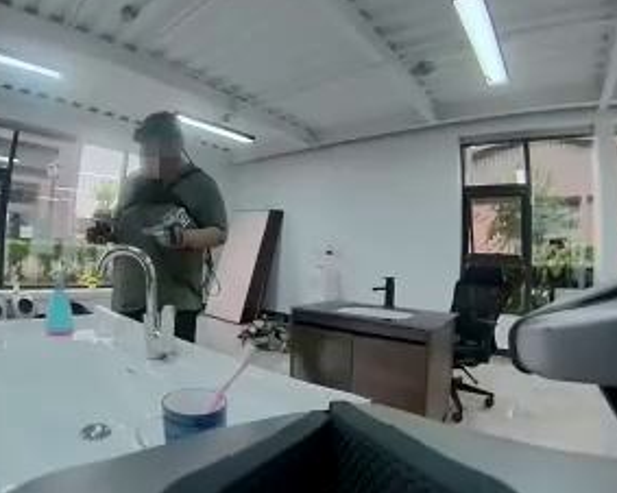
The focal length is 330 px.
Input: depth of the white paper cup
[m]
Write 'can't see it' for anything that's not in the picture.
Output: can't see it
Input: i need the depth for the cup
[m]
Write 'can't see it' for anything that's not in the picture.
Output: about 0.35 meters
Input: Which of pixel (22, 315) or pixel (101, 3) is the shorter distance from the camera?
Output: pixel (101, 3)
